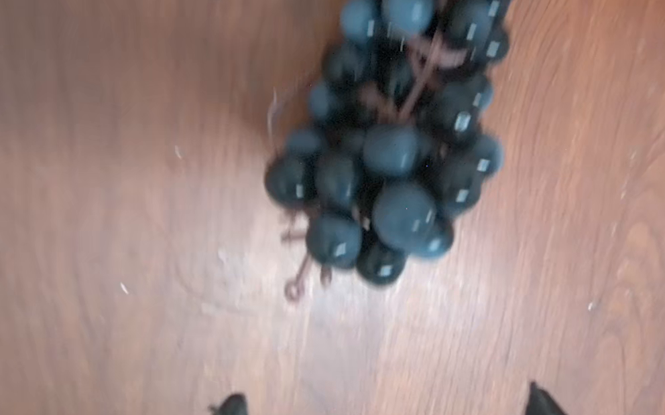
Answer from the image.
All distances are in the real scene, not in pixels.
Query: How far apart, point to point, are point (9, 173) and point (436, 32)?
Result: About 15.9 cm.
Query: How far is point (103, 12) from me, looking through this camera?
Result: About 16.6 cm.
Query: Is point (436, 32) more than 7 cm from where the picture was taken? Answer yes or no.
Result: Yes.
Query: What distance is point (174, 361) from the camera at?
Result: About 20.9 cm.
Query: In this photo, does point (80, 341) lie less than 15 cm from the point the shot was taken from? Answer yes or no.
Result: No.
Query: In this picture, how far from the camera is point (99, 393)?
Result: About 20.7 cm.
